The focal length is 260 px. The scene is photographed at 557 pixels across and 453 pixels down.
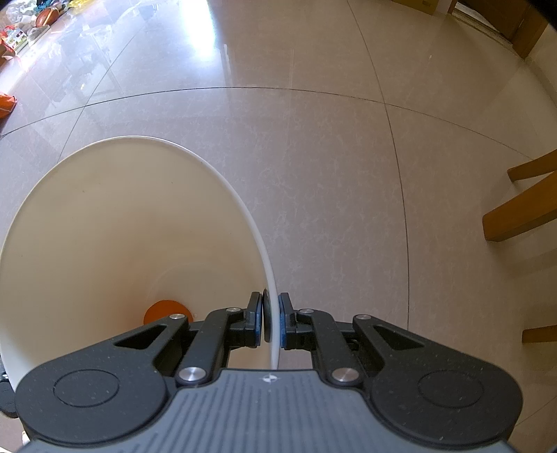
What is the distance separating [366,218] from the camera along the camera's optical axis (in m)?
0.389

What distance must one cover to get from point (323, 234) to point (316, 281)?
2.76 inches

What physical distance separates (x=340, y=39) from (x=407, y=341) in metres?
0.715

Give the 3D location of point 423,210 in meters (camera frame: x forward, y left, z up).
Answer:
(0.394, -0.243, 0.052)

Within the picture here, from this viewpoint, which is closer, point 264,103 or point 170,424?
point 170,424

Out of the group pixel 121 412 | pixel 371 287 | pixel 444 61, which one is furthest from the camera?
pixel 444 61

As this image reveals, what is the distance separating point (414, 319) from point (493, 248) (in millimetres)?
233

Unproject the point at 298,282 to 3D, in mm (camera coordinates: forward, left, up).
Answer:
(364, -25, -59)

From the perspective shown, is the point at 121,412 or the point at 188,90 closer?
the point at 121,412

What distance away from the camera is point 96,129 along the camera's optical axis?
1.413 ft

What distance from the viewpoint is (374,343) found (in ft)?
0.232

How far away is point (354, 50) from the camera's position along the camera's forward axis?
1.636 feet

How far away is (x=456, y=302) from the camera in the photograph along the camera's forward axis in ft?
1.163

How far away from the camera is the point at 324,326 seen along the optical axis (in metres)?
0.085

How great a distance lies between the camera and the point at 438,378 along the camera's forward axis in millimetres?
49

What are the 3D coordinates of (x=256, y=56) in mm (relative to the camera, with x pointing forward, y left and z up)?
(481, 55, 419)

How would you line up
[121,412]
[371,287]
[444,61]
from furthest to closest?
[444,61] > [371,287] > [121,412]

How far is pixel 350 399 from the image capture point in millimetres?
48

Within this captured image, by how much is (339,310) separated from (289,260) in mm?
102

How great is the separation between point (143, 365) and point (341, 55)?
0.665 metres

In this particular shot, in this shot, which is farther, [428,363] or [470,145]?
[470,145]

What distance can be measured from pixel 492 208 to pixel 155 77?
0.795 metres

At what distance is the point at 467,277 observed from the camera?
0.365m
